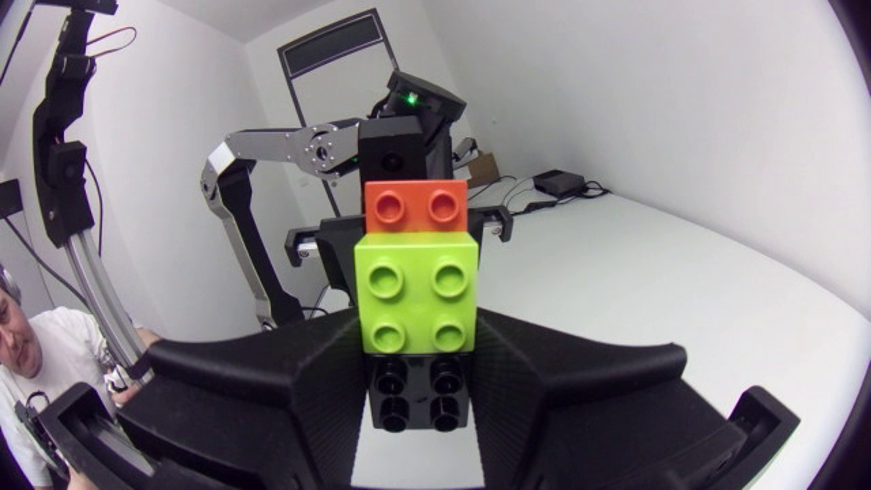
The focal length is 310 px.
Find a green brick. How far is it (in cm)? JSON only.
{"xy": [415, 267], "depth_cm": 8.5}
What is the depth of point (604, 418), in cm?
3.6
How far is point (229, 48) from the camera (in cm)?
201.6
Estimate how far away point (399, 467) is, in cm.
30.0
